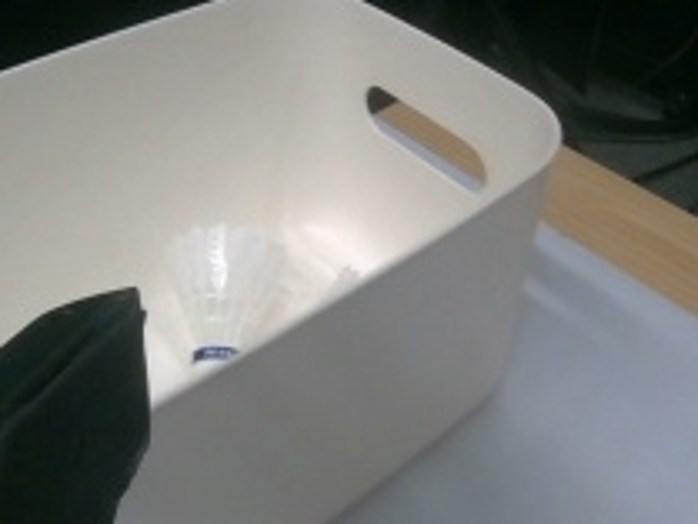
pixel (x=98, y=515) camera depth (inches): 3.1
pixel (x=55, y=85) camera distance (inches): 12.3
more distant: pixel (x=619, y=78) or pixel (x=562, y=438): pixel (x=619, y=78)
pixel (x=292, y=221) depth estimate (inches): 16.8
